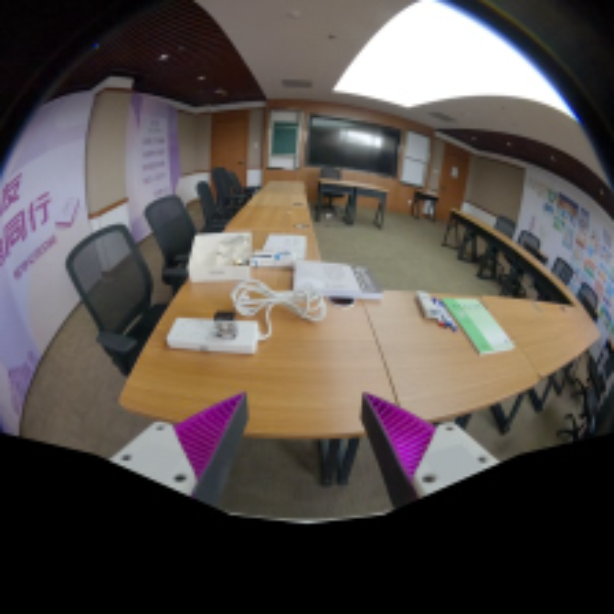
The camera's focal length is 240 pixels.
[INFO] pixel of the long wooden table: (x=316, y=371)
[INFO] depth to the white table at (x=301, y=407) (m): White table not visible.
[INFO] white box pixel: (x=223, y=256)
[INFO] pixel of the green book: (x=483, y=327)
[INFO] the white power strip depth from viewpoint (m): 0.52
